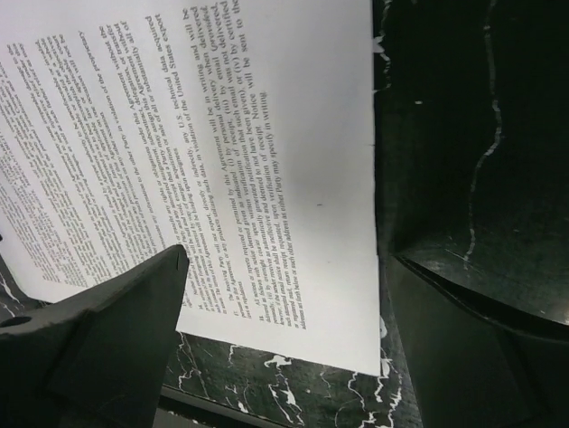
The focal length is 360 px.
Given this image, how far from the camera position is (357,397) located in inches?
8.51

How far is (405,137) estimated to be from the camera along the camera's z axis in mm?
127

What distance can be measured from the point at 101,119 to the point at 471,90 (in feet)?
0.54

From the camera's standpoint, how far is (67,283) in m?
0.28

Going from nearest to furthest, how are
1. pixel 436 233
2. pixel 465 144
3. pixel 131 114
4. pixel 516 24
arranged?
pixel 516 24 < pixel 465 144 < pixel 436 233 < pixel 131 114

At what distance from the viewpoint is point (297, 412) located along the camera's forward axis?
252mm

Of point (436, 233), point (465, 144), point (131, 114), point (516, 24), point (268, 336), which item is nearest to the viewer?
point (516, 24)

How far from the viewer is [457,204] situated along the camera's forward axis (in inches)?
5.19

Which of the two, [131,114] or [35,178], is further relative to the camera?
[35,178]

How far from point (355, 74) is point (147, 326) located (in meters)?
0.11

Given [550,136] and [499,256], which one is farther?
[499,256]

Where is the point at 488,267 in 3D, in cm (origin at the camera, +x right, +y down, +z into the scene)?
(8.2, 2.1, 14.0)

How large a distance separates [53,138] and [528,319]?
0.23m

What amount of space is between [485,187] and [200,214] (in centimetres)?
12.9

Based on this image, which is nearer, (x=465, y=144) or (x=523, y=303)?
(x=465, y=144)

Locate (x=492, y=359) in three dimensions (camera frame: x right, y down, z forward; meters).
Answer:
(0.043, 0.030, 0.072)

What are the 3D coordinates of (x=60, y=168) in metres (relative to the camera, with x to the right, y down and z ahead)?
(-0.131, -0.027, 0.207)

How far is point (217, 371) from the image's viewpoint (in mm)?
265

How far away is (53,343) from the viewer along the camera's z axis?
0.07 metres

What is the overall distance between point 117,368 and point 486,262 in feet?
0.44

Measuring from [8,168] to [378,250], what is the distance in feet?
0.77

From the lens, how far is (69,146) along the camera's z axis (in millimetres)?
194

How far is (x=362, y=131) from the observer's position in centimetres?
13.1
